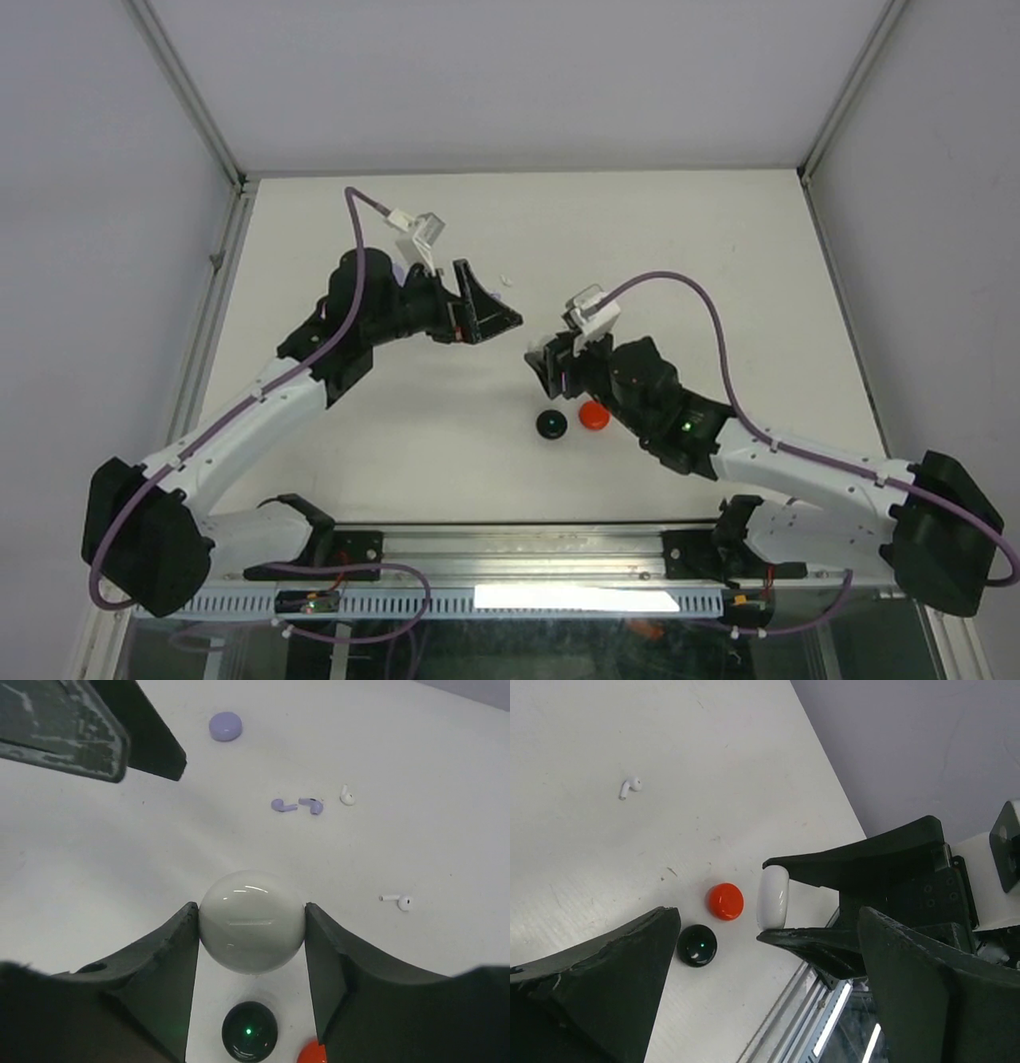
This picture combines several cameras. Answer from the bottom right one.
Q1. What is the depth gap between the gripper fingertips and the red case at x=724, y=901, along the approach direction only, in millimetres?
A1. Around 144 millimetres forward.

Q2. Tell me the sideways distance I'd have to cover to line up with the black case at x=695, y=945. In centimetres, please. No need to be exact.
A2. Estimate: 8 centimetres left.

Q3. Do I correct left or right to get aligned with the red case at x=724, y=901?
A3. It's left for the red case at x=724, y=901.

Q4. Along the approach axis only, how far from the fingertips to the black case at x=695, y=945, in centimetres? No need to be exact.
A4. About 8 centimetres, forward only.

